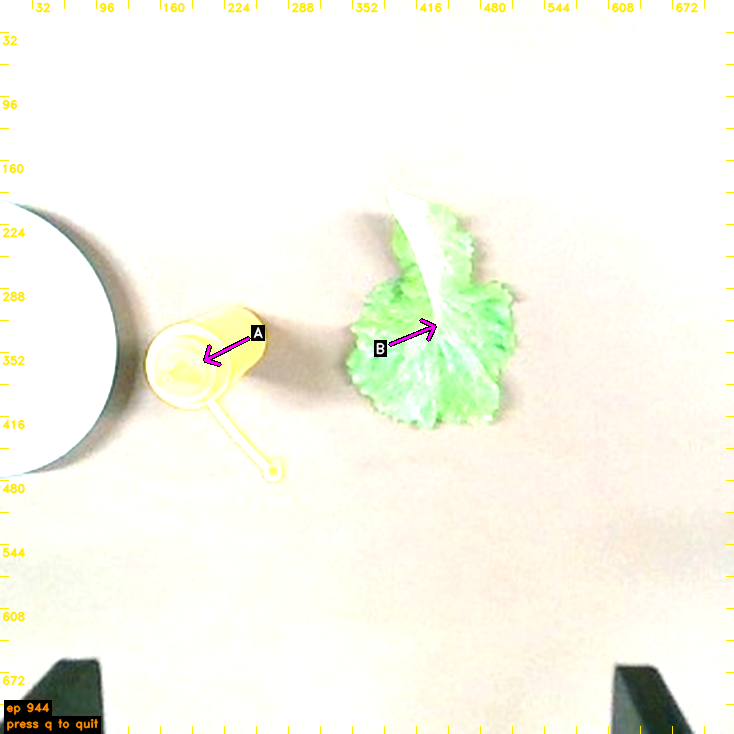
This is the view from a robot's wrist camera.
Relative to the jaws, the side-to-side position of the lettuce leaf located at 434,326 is 0.023 meters to the right.
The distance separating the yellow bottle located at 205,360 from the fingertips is 0.344 meters.
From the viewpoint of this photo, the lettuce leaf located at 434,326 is 0.602 meters away.
